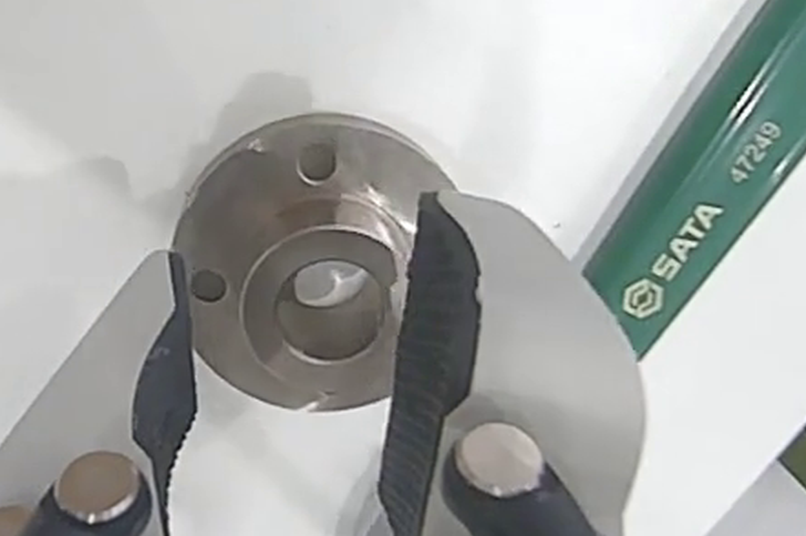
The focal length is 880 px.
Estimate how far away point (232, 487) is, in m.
0.184
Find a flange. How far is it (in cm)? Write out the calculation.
Location: (274, 214)
Endpoints: (258, 399), (339, 113)
Apparent size = √((339 − 258)² + (399 − 113)²) = 297 px
True size ≈ 5.1 cm
Depth = focal length × true size ÷ apparent size = 880 × 5.1 ÷ 297 = 15.1 cm
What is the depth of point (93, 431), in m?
0.094
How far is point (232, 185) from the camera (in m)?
0.148
